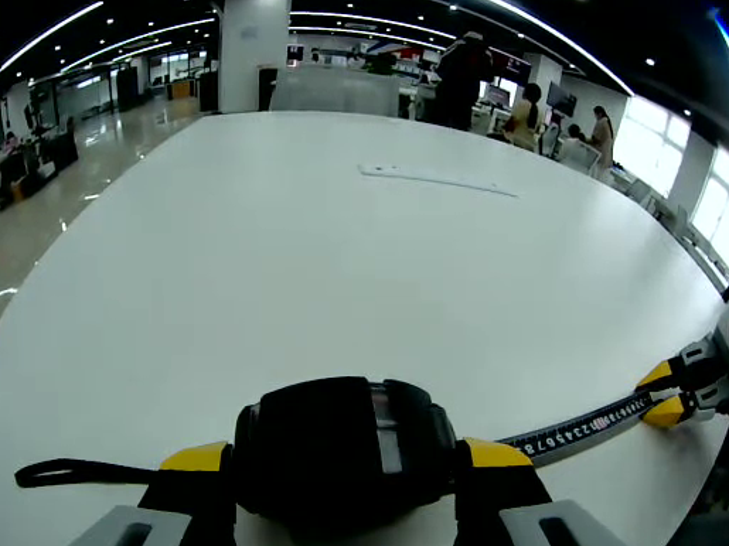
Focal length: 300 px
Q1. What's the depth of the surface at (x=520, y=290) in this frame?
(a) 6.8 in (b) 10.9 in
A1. b

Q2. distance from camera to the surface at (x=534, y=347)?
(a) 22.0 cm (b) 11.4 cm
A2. a

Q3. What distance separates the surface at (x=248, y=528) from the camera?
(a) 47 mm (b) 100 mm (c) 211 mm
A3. b

